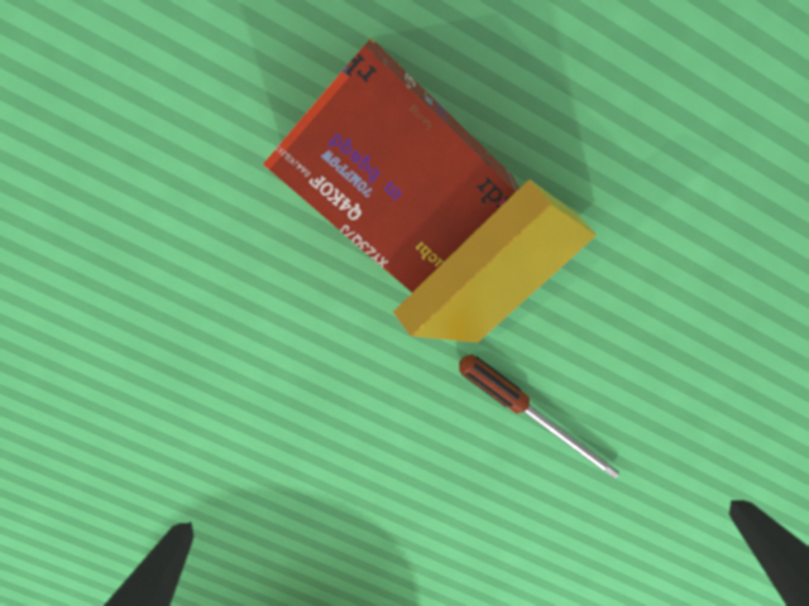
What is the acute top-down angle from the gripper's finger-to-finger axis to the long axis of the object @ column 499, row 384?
41°
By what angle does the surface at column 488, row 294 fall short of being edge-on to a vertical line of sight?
40°
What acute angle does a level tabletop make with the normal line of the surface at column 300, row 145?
90°
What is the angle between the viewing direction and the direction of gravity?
24°
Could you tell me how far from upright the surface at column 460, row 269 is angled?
50°
